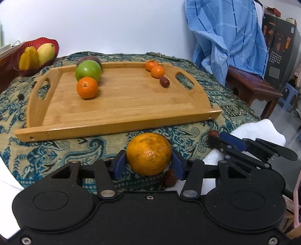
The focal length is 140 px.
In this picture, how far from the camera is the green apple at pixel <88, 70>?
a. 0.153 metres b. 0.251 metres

b

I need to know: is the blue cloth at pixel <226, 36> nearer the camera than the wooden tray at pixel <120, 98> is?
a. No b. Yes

a

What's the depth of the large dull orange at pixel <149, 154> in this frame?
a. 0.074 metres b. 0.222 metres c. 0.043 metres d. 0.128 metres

d

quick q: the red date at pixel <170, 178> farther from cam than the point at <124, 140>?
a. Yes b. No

b

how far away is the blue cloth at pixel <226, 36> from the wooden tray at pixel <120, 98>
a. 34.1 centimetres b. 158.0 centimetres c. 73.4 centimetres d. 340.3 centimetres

c

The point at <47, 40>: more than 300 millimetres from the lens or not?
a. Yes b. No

a

